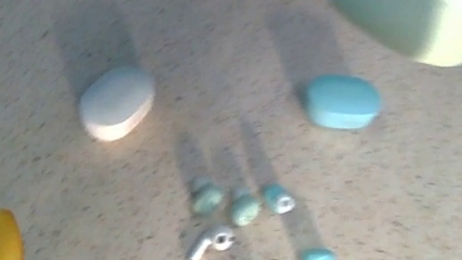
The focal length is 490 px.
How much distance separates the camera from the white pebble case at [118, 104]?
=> Around 13.5 inches
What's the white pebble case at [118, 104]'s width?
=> Around 2.4 inches
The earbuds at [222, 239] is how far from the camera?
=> Around 12.1 inches
